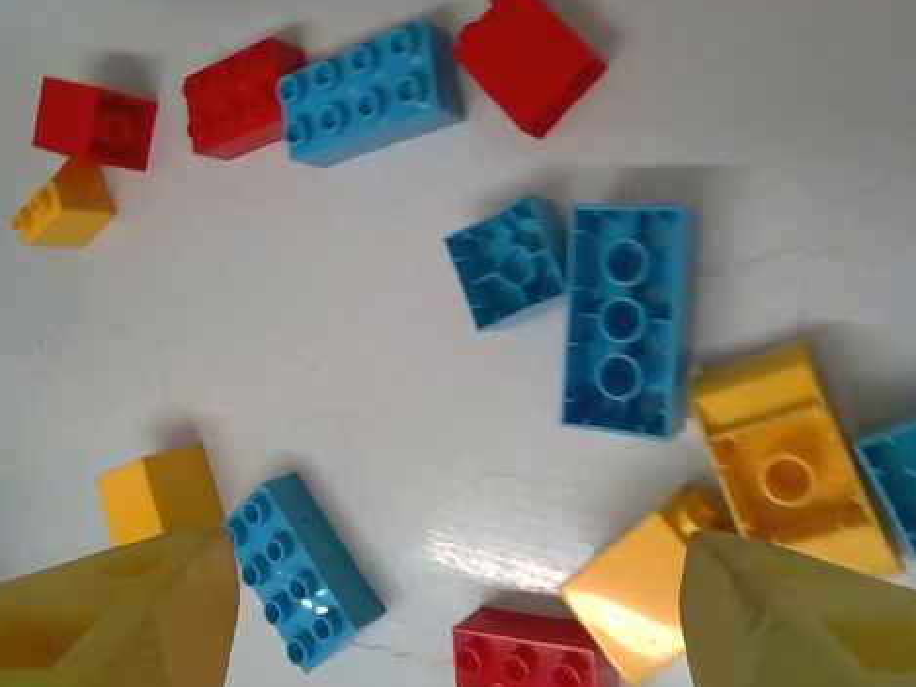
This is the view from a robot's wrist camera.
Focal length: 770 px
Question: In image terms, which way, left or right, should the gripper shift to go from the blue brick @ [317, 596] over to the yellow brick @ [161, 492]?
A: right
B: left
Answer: B: left

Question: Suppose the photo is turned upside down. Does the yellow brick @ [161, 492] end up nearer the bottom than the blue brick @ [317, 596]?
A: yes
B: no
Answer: A: yes

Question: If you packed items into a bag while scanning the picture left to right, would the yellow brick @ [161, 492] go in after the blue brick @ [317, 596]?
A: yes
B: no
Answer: B: no

